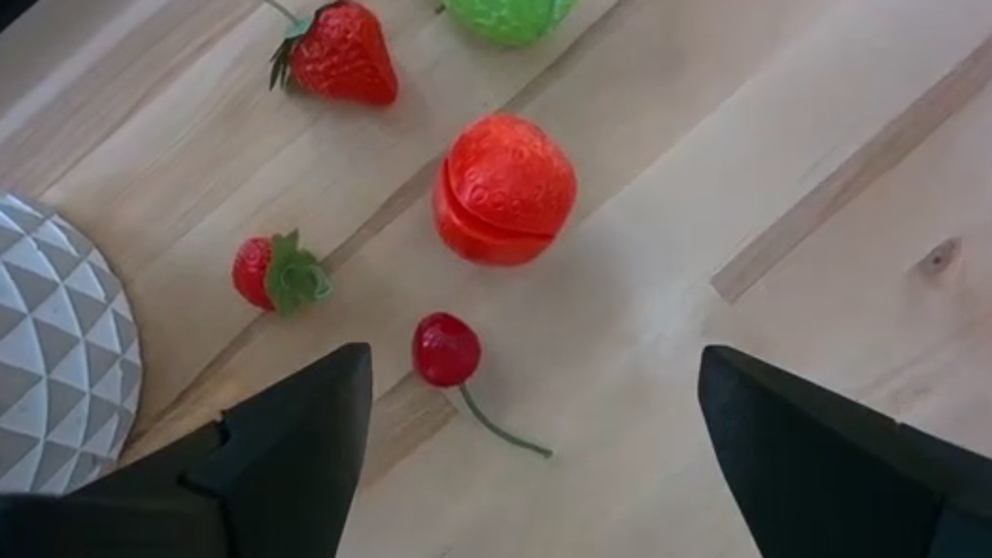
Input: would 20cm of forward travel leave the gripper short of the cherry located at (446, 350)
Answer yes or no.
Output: no
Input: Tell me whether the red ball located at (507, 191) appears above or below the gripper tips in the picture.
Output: above
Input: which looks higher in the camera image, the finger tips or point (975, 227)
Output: point (975, 227)
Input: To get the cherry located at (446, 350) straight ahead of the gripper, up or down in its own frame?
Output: down
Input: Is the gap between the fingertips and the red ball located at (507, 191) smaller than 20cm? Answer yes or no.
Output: yes
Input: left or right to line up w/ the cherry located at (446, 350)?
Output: left
